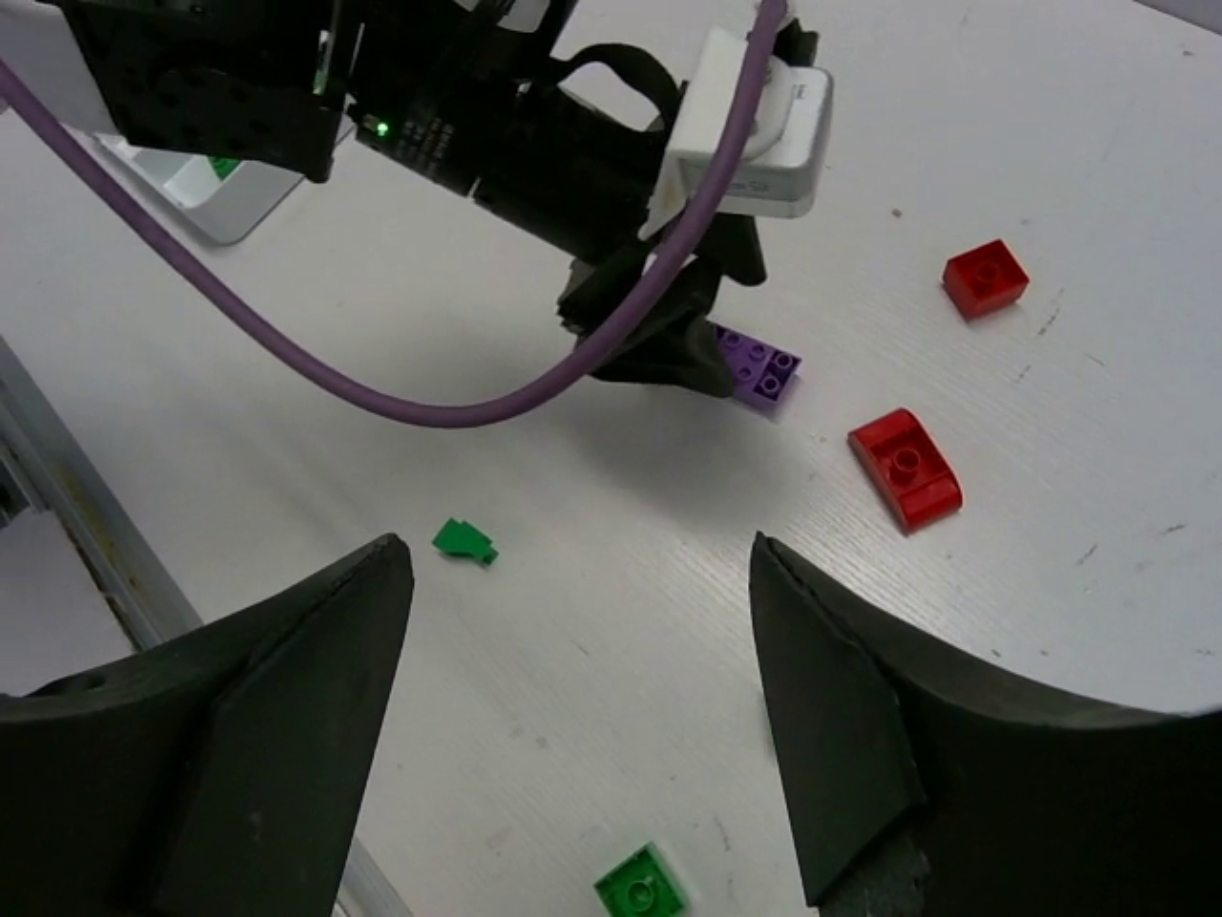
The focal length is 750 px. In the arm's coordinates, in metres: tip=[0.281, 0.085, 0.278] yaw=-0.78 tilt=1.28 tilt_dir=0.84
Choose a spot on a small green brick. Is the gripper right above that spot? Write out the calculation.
Small green brick: at (638, 889)
Spot straight below the gripper: (691, 691)
Error right in the picture ≈ -0.027 m
Error up in the picture ≈ -0.092 m
Picture right, in the arm's axes = (cos(yaw), sin(yaw)) = (cos(-0.78), sin(-0.78)) = (0.711, -0.703)
Picture up, in the arm's axes = (-sin(yaw), cos(yaw)) = (0.703, 0.711)
Move = error right × picture right + error up × picture up = -0.027 × (0.711, -0.703) + (-0.092) × (0.703, 0.711) = (-0.084, -0.046) m
Goal = tip + move = (0.281, 0.085) + (-0.084, -0.046) = (0.197, 0.039) m
Length of the move = √((-0.084)² + (-0.046)²) = 0.096 m
Lined up (within 0.02 m)? 0.096 ≥ 0.02, so no
